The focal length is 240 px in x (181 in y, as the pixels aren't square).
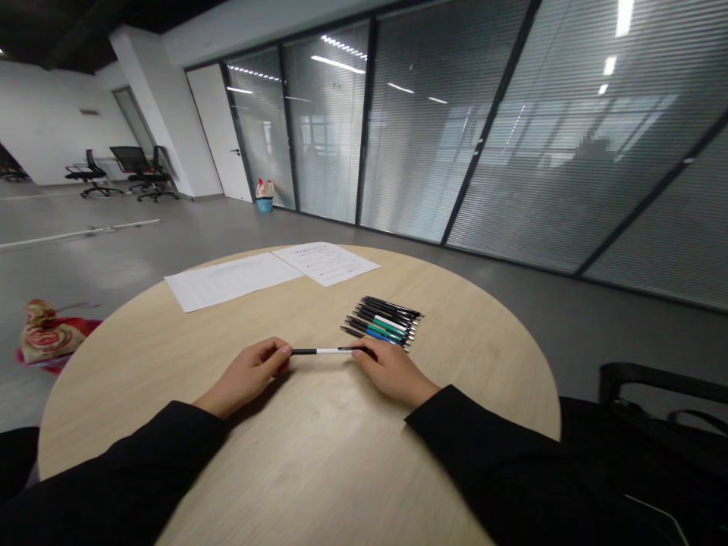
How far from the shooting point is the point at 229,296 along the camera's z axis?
1.776 feet

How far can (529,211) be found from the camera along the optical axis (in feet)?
10.73

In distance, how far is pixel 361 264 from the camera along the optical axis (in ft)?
2.45

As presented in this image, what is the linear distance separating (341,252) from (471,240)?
2286 mm

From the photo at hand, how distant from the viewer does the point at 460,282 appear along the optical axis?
693 millimetres

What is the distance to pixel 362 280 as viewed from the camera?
2.184 ft

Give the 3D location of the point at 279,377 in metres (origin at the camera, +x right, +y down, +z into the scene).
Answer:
(-0.132, 0.217, 0.366)

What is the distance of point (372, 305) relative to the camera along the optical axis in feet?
1.81

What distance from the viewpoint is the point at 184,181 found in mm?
4561

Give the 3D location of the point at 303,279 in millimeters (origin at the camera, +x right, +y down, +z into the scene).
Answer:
(-165, 25, 638)

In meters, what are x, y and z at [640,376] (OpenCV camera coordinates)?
(0.632, 0.318, 0.620)

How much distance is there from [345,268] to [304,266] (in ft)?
0.41

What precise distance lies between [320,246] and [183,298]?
0.47 metres

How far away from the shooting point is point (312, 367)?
1.273 feet

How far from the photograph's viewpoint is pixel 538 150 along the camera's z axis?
26.553 feet
